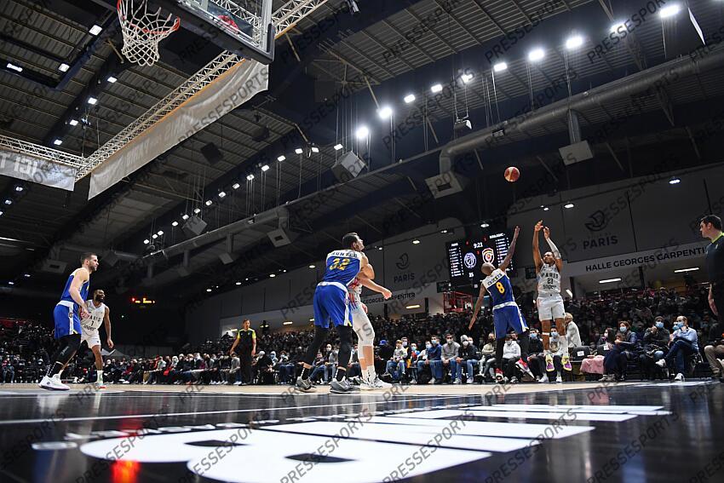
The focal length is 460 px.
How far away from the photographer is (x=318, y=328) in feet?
15.3

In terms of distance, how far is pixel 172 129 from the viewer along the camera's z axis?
1052cm

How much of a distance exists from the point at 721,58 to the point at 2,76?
1734 centimetres

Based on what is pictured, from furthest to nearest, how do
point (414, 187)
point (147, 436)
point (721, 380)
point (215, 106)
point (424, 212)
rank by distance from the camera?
point (424, 212) → point (414, 187) → point (215, 106) → point (721, 380) → point (147, 436)

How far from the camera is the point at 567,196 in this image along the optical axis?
1994cm

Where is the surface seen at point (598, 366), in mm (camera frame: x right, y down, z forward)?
(4337, 2297, 8531)

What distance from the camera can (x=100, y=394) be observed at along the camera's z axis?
4738 millimetres

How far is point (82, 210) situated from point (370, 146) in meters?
14.3

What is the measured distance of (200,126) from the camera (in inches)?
373

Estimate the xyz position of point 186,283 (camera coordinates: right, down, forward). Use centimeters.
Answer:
(-1280, 305, 3400)

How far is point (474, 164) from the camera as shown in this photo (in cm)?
1631

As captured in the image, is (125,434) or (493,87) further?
(493,87)

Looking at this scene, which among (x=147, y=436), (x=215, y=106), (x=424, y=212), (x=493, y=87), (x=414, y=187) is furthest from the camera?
(x=424, y=212)

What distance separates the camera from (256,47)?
6504 millimetres

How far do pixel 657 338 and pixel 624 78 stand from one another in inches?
241

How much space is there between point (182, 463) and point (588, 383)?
670 cm

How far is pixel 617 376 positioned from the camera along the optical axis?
833 centimetres

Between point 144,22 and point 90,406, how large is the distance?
6081mm

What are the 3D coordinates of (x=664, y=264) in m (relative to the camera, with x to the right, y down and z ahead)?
(11.48, 0.87, 17.62)

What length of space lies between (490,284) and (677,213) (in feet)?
49.0

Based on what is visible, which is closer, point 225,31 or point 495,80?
point 225,31

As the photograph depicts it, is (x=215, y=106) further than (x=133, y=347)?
No

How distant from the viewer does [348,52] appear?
11.9 meters
